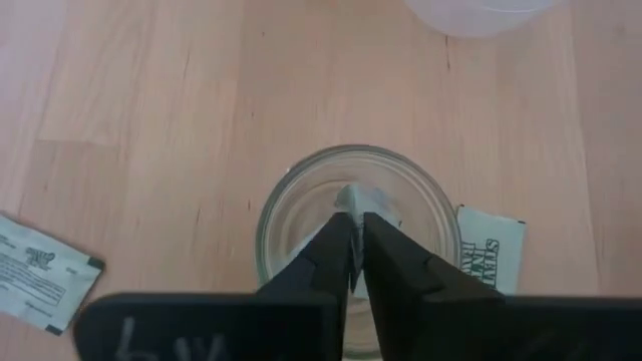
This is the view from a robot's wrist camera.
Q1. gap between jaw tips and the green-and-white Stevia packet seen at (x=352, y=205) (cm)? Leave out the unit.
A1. 1

